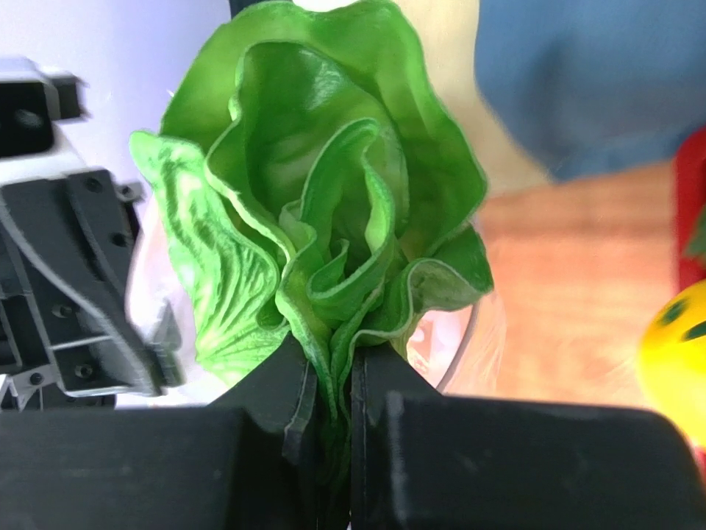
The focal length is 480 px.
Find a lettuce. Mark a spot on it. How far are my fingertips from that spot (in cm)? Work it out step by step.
Where the fingertips would meet: at (333, 318), depth ≈ 14.9 cm
Lettuce: at (307, 163), depth ≈ 12.4 cm
Ahead = object depth - fingertip depth = 12.4 - 14.9 = -2.5 cm
Right of the fingertips ≈ -0.7 cm
Down from the fingertips ≈ -4.3 cm
Distance = √(ahead² + right² + down²) = √((-2.5)² + (-0.7)² + (-4.3)²) = 5.0 cm
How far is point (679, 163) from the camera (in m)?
0.248
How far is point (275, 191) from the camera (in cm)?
12.3
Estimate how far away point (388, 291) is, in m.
0.115
